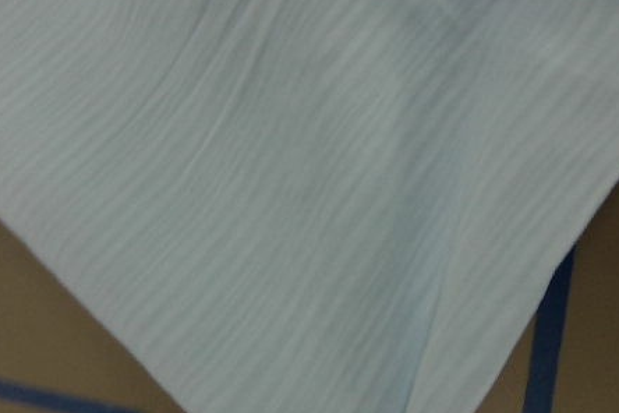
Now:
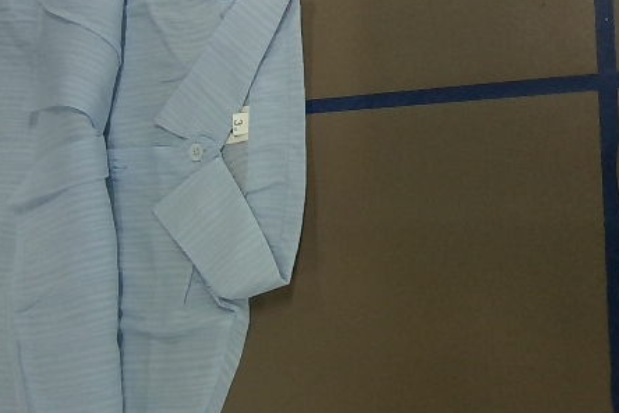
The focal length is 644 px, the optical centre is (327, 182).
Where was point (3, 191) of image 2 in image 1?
out of view
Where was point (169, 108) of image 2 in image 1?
out of view
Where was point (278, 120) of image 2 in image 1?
out of view
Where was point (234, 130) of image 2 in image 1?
out of view
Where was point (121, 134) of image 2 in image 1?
out of view
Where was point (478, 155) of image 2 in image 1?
out of view
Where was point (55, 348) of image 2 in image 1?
out of view
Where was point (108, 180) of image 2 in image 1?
out of view
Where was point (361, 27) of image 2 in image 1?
out of view
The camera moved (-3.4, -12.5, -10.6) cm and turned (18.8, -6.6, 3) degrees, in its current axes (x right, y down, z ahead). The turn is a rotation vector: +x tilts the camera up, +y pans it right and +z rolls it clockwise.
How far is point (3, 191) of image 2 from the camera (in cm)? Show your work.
In image 1: out of view, so can't triangulate
Depth ≈ 49.8 cm
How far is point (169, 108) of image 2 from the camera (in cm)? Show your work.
In image 1: out of view, so can't triangulate
Depth ≈ 46.1 cm
